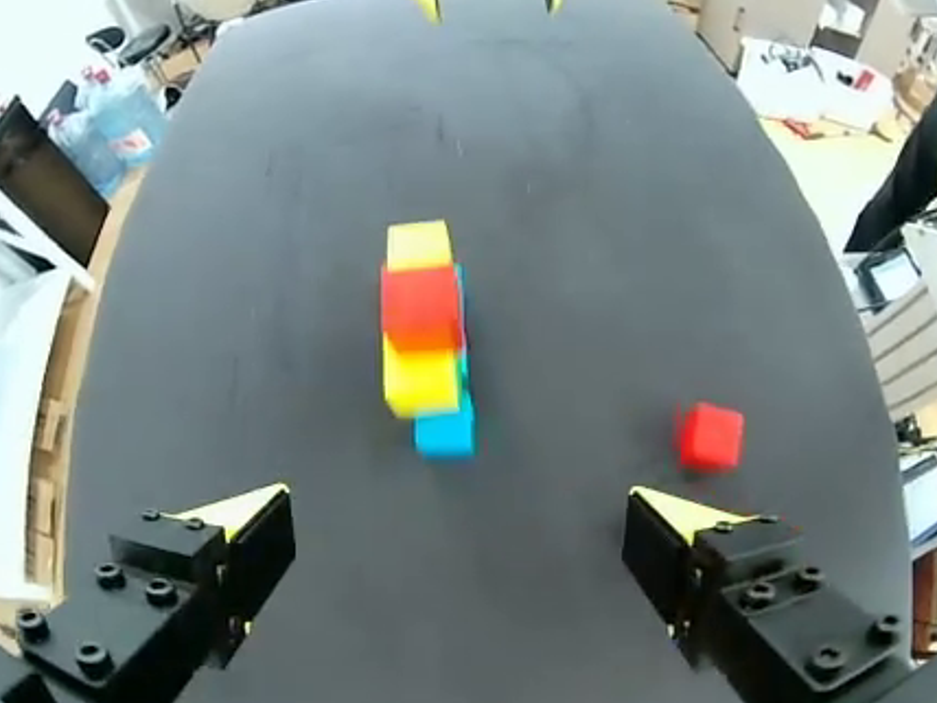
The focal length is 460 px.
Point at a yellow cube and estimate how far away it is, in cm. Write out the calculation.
Pixel: (419, 379)
Edge pixels: (384, 376), (458, 376)
Size in pixels = 458 − 384 = 74 px
True size ≈ 3.3 cm
Depth = focal length × true size ÷ size in pixels = 460 × 3.3 ÷ 74 = 20.5 cm
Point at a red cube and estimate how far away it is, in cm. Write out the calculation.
Pixel: (419, 294)
Edge pixels: (422, 268), (422, 349)
Size in pixels = 349 − 268 = 81 px
True size ≈ 3.3 cm
Depth = focal length × true size ÷ size in pixels = 460 × 3.3 ÷ 81 = 18.7 cm
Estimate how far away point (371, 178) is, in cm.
37.4
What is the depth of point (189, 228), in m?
0.38
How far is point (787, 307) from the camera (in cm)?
29.0
